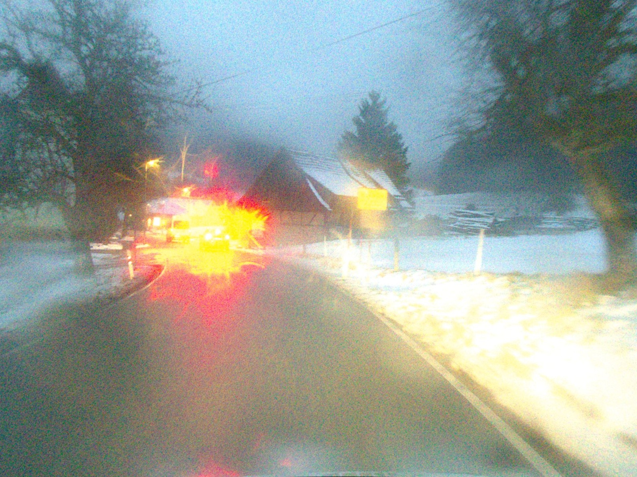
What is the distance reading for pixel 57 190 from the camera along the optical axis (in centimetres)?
2182

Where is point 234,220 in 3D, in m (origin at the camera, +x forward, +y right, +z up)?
(53.54, -6.98, 1.43)

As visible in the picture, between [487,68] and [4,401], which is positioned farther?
[487,68]

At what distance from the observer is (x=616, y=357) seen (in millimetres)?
6036

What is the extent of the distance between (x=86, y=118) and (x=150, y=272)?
5907mm

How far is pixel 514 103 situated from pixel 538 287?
10.7ft

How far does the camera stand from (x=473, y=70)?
9.31 metres

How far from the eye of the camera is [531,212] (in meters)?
57.0

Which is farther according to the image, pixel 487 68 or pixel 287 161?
pixel 287 161

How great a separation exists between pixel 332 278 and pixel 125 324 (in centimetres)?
1041

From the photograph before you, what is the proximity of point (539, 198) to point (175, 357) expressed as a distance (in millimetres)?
53589

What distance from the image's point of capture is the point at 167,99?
25239 mm

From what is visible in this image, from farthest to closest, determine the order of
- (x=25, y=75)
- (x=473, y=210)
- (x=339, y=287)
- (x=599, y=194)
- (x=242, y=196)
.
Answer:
(x=473, y=210)
(x=242, y=196)
(x=25, y=75)
(x=339, y=287)
(x=599, y=194)

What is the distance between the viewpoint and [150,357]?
8187 millimetres

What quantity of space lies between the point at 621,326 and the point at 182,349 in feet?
17.6

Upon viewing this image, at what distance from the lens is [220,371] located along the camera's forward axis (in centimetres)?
726

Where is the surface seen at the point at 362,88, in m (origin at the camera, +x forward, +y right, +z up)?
(19.76, 1.36, 4.40)

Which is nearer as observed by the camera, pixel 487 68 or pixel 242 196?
pixel 487 68

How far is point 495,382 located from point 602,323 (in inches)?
65.2

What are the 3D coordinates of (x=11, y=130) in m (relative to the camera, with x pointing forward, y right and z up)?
(25.61, -12.04, 4.04)

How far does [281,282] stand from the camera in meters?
19.6

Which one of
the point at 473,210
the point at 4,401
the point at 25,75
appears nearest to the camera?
the point at 4,401

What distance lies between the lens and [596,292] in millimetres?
8718
